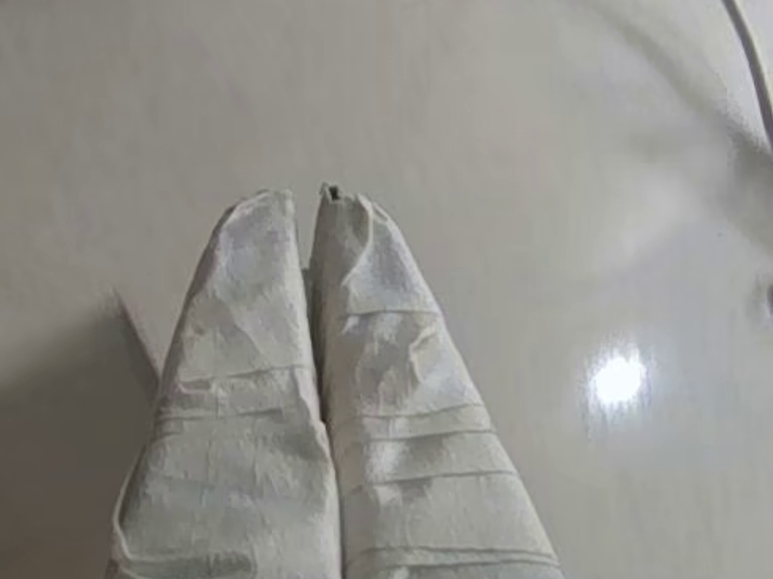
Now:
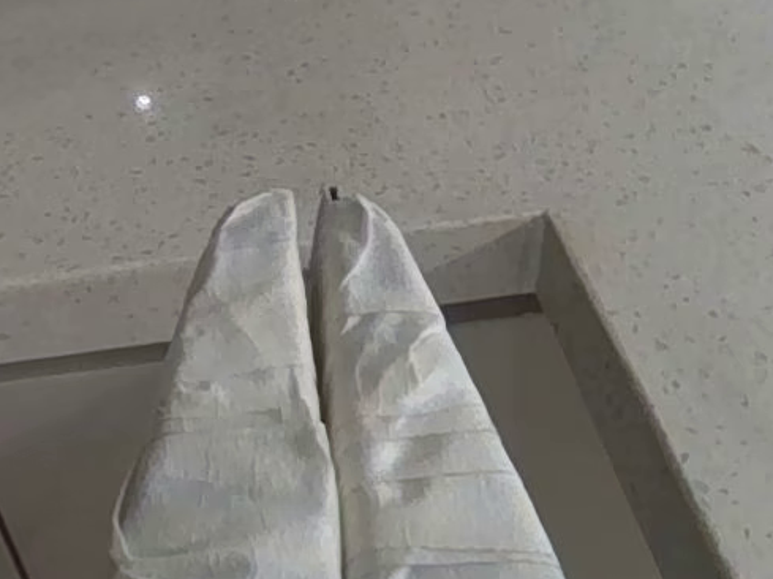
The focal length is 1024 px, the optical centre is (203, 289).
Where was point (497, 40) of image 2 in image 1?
[67, 119]
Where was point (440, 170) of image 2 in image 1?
[35, 265]
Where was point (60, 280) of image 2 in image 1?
out of view
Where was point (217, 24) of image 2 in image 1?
out of view
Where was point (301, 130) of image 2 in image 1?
out of view
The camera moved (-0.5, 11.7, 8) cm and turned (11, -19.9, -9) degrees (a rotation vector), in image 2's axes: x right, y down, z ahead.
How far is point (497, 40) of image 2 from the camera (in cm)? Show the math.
Same point in image 1: (67, 119)
Lens distortion: small
Corrected for the turn = (67, 119) rotated by (-11, 19.9, 9) degrees = (439, 326)
Parallax in y = 326 - 40 = 286 px
Pixels from centre = 326 - 289 = 37 px
Depth = (focal length × move down - pixels from centre × move ahead) / parallax = (1024 × 11.7 - 37 × 8) / 286 = (11980.8 - 296) / 286 = 11684.8 / 286 = 40.9 cm
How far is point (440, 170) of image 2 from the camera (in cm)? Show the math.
Same point in image 1: (35, 265)
Lens distortion: small
Corrected for the turn = (35, 265) rotated by (-11, 19.9, 9) degrees = (384, 467)
Parallax in y = 467 - 170 = 297 px
Pixels from centre = 467 - 289 = 178 px
Depth = (focal length × move down - pixels from centre × move ahead) / parallax = (1024 × 11.7 - 178 × 8) / 297 = (11980.8 - 1424) / 297 = 10556.8 / 297 = 35.5 cm
